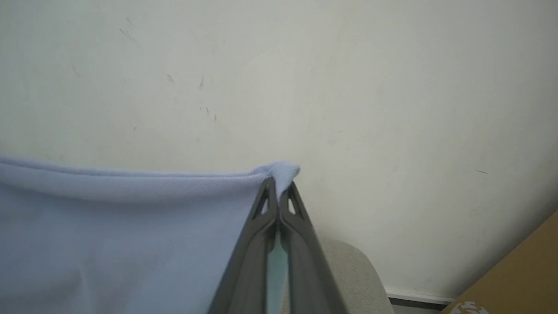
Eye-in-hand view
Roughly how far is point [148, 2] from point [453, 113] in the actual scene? 24.3 inches
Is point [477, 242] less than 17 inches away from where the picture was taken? no
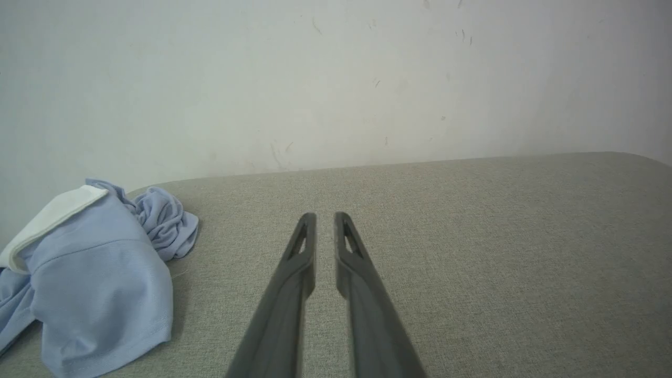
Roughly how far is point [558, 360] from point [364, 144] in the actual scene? 19.1 inches
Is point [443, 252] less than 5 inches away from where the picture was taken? no
